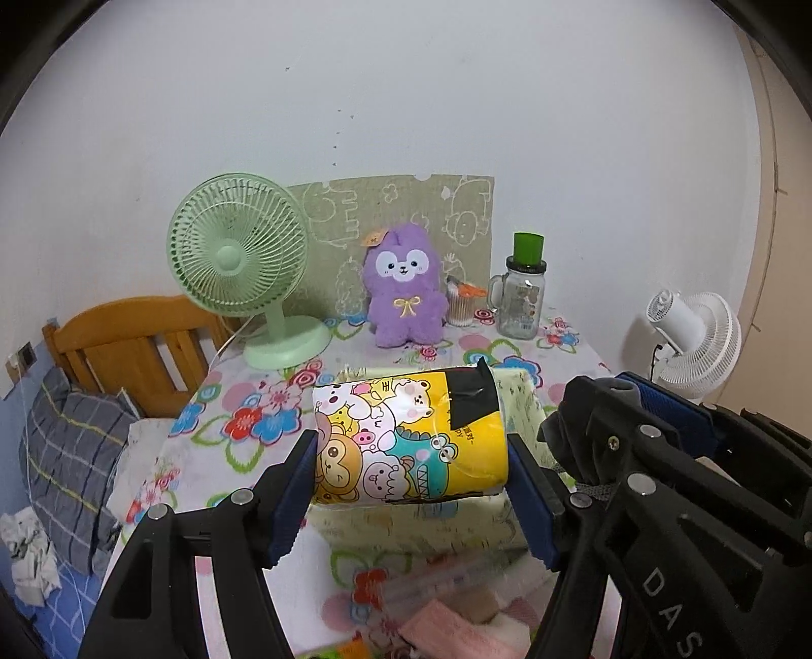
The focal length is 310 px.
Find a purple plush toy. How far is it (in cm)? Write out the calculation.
Location: (401, 270)
Edges: (368, 291), (438, 280)
Apparent size = √((438 − 368)² + (291 − 280)²) = 71 px
Physical size ≈ 12.2 cm
Distance from the camera = focal length × physical size ÷ apparent size = 310 × 12.2 ÷ 71 = 53.3 cm
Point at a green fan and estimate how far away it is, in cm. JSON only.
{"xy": [238, 232], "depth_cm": 33.4}
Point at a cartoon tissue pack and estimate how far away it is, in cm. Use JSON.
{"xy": [418, 438], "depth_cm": 10.2}
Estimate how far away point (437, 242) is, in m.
0.584
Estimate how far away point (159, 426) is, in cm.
47.6
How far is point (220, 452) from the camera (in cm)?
33.7
